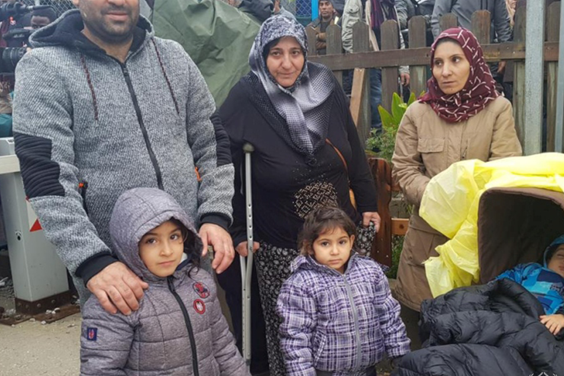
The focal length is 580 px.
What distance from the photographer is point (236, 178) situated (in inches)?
120

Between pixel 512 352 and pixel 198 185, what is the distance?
138 cm

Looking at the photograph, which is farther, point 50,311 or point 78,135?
point 50,311

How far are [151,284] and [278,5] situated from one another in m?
4.59

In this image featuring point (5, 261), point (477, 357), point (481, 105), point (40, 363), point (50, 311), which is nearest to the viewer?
point (477, 357)

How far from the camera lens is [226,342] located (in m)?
2.33

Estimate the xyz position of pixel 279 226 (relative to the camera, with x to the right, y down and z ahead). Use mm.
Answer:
(-14, 198, 2959)

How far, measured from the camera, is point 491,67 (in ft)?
16.5

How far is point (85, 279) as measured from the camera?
192cm

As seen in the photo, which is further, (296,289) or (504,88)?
(504,88)

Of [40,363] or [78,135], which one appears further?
[40,363]

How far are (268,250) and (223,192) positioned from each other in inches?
27.5

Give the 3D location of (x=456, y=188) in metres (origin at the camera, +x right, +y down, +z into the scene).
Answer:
(0.75, 0.00, 2.47)

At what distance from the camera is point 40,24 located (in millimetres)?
5086

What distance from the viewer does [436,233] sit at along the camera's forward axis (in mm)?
2879

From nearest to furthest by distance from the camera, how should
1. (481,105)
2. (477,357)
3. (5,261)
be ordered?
1. (477,357)
2. (481,105)
3. (5,261)

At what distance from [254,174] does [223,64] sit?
4.42 feet

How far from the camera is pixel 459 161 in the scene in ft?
8.96

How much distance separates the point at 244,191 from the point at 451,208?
1.08 metres

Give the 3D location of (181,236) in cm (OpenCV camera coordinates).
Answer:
(-38, 18, 221)

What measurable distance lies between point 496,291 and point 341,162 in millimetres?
1019

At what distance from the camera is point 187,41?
3.80 meters

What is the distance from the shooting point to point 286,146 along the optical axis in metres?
2.87
